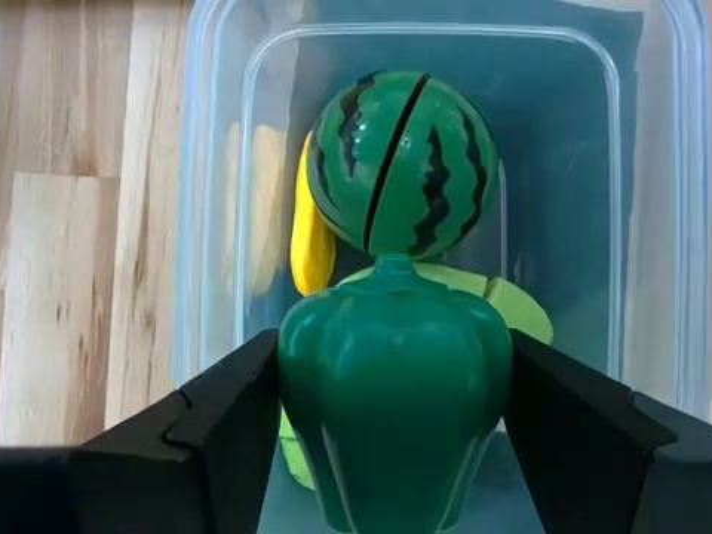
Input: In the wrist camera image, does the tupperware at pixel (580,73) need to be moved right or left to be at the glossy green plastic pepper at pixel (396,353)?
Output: left
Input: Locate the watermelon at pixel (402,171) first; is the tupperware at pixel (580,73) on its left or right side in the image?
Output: right
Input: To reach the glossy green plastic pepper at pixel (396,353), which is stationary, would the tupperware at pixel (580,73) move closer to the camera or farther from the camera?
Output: closer
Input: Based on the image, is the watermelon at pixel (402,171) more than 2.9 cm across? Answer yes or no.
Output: yes
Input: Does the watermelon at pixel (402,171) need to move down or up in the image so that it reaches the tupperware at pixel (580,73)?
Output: up
